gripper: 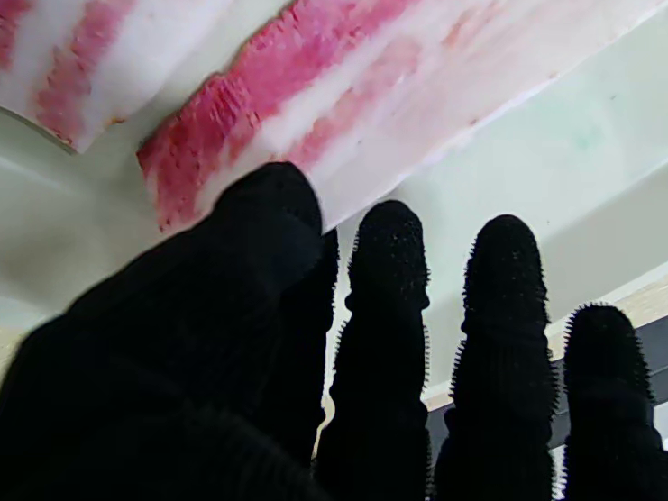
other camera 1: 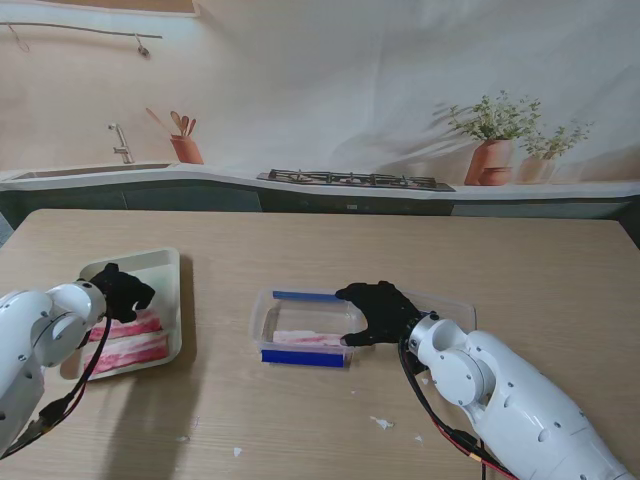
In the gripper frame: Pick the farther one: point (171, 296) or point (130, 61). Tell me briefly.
I think point (130, 61).
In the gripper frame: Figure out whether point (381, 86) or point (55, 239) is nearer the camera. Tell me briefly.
It looks like point (381, 86) is nearer.
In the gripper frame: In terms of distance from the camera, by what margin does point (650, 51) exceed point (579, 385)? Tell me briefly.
Depth difference is 5.8 cm.
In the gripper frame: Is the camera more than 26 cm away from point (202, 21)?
No.
